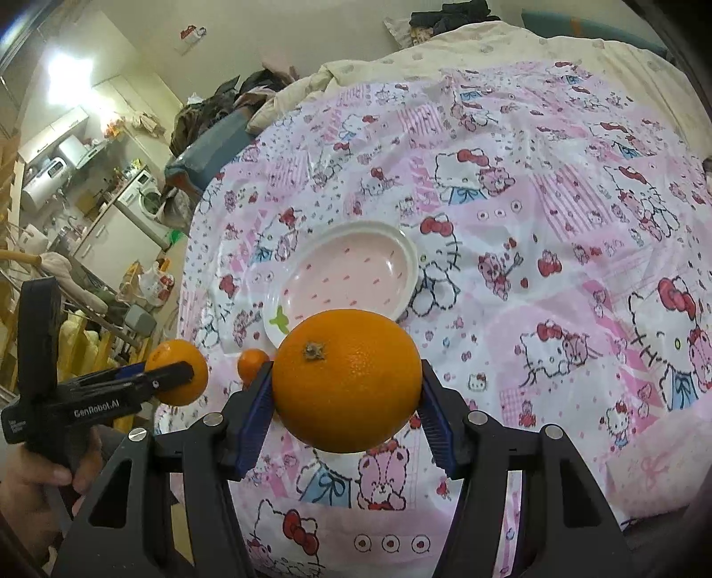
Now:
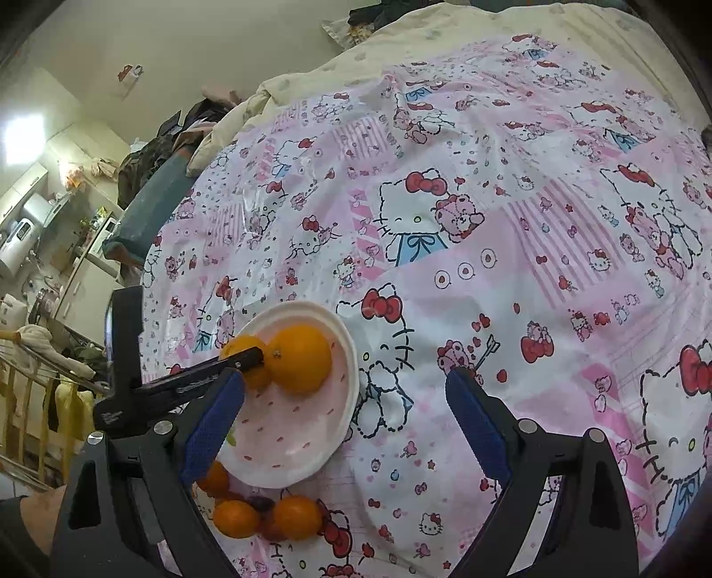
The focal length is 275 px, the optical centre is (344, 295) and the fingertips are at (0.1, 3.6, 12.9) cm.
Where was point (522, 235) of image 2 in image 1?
[541, 195]
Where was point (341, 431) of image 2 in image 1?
[398, 312]
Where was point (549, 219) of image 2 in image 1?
[561, 189]
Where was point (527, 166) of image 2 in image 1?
[549, 154]
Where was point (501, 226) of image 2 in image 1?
[526, 187]
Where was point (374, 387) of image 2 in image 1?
[430, 279]
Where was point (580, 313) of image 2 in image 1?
[580, 246]
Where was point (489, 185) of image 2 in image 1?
[520, 162]
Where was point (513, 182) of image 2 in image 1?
[537, 162]
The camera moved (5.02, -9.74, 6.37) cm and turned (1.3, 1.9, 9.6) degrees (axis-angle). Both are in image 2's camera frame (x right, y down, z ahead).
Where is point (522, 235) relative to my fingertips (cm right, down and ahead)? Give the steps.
In image 1: (541, 195)
Lens distortion: too large to triangulate
Depth ≈ 19.2 cm
Right of the camera ≈ 15.0 cm
Down from the camera ≈ -5.0 cm
From the fingertips = (right, down, depth) - fingertips = (15.0, -5.0, 19.2) - (0.1, 3.6, 12.9) = (14.9, -8.6, 6.3) cm
Would closing now pinch that exact spot? no
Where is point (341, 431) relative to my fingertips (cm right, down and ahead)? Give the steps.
In image 1: (398, 312)
Lens distortion: too large to triangulate
Depth ≈ 19.1 cm
Right of the camera ≈ -0.2 cm
Down from the camera ≈ 10.3 cm
From the fingertips = (right, down, depth) - fingertips = (-0.2, 10.3, 19.1) - (0.1, 3.6, 12.9) = (-0.3, 6.7, 6.2) cm
Would closing now pinch that exact spot? no
